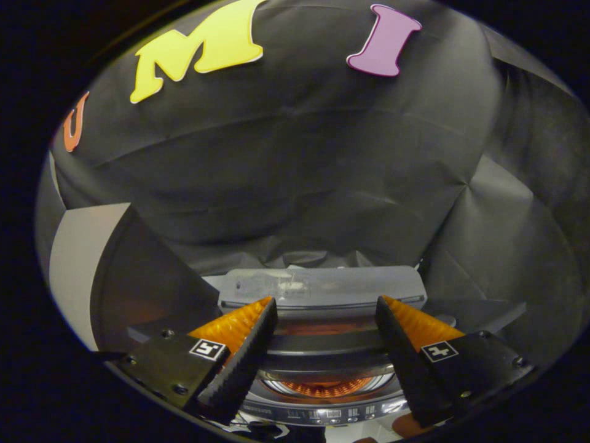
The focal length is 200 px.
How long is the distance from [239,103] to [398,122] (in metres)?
0.31

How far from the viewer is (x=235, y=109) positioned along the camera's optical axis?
291mm

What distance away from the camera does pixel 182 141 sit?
0.33 m

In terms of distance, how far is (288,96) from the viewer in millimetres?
281

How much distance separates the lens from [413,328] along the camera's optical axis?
8.5cm

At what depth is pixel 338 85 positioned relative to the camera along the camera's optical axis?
26.5 centimetres

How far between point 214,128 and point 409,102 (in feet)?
1.29

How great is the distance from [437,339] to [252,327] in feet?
0.37

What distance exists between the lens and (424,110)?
0.28 metres

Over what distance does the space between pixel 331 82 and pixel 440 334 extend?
0.40 metres

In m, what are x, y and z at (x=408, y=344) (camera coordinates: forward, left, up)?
(0.071, -0.055, -0.075)

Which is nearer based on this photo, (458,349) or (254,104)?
(458,349)

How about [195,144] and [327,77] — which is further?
[195,144]

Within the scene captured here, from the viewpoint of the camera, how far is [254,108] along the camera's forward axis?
11.63 inches

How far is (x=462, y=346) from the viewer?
47 millimetres

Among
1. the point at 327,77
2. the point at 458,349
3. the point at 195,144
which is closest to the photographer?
the point at 458,349

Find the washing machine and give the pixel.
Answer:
[326,369]

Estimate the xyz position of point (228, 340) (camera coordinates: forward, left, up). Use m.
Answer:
(0.088, 0.042, -0.076)

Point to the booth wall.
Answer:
(314, 172)
